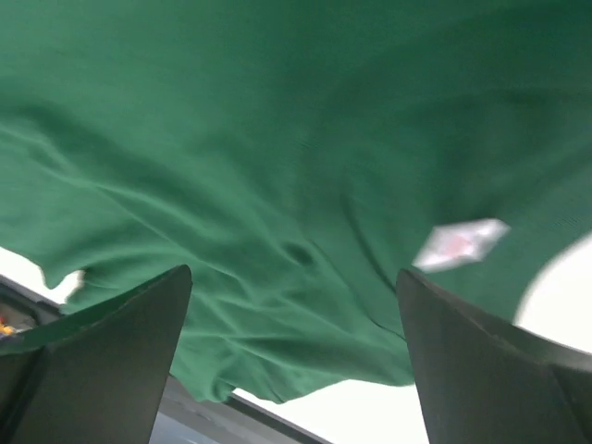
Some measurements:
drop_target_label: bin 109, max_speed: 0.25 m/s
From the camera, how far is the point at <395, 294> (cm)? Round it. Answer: ~20 cm
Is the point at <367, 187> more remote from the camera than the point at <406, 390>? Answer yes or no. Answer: No
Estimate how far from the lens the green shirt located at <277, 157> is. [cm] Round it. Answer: ~17 cm
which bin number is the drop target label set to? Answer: The drop target label is set to bin 109.
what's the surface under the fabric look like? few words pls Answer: plain white surface
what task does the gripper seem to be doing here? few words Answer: handling or folding cloth
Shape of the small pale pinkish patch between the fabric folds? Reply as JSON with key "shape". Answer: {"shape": "roughly four-sided"}
